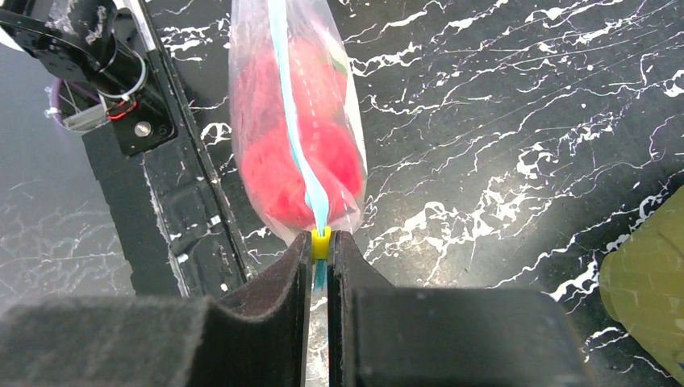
The real-world distance between the spot at pixel [569, 301] and the spot at pixel [592, 197] is approximately 0.11 m.
The spot at pixel [401, 68] sits 0.42 m from the camera.
From where the picture was taken, the spot at pixel [317, 334] is about 0.36 m away.
